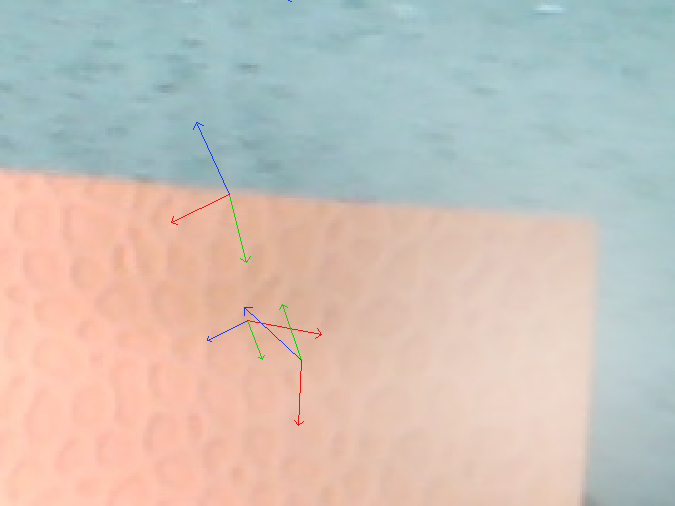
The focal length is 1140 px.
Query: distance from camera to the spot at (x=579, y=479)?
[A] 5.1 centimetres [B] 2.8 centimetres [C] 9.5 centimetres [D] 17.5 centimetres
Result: [C]
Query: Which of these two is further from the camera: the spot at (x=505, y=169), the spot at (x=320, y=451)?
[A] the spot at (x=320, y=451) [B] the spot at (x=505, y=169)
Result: [B]
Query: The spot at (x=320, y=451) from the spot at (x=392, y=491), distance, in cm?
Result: 0.7 centimetres
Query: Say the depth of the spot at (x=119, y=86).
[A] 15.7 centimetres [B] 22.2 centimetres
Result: [B]
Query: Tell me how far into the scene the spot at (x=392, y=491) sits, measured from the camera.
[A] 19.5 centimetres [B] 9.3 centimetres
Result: [B]
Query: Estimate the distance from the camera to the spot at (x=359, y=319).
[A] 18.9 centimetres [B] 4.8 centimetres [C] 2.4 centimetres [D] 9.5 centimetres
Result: [D]
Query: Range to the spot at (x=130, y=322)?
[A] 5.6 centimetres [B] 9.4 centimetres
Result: [B]
